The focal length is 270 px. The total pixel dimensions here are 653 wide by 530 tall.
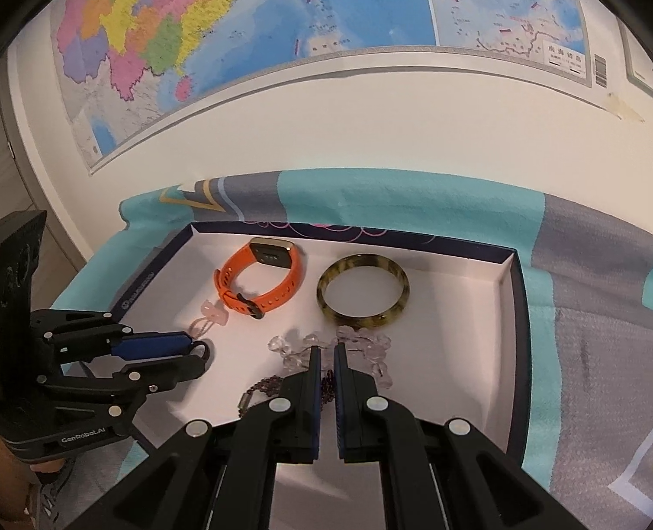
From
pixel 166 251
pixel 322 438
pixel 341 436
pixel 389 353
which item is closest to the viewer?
pixel 341 436

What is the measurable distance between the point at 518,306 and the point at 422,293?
65 millimetres

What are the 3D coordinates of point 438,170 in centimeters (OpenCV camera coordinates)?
(9.7, -8.4, 20.7)

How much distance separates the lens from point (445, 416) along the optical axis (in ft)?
0.355

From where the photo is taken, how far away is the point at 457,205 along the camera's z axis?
7.88 inches

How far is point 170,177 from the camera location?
35.3 centimetres

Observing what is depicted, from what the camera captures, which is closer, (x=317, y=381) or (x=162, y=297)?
(x=317, y=381)

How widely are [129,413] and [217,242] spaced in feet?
0.630

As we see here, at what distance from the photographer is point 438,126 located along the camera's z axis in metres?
0.183

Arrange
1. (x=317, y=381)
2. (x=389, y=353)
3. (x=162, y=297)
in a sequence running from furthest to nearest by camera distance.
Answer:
(x=162, y=297), (x=389, y=353), (x=317, y=381)

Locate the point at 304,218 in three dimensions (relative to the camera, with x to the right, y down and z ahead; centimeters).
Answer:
(-2.3, -4.9, 27.4)

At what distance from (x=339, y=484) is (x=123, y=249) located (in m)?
0.447

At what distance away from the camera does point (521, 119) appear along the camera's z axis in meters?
0.144

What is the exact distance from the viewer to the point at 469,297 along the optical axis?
157 millimetres

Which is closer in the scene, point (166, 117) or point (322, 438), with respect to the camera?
point (322, 438)

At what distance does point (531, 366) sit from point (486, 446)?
0.061 metres

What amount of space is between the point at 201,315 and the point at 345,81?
0.750ft

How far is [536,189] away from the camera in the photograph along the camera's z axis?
0.171 metres

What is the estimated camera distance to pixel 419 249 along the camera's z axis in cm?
17.3

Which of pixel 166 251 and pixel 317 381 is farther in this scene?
pixel 166 251

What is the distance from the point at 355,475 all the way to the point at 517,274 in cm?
14.3

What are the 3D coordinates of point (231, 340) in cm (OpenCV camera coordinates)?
(-6.6, 5.2, 16.9)

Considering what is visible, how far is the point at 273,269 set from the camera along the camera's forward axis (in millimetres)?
214
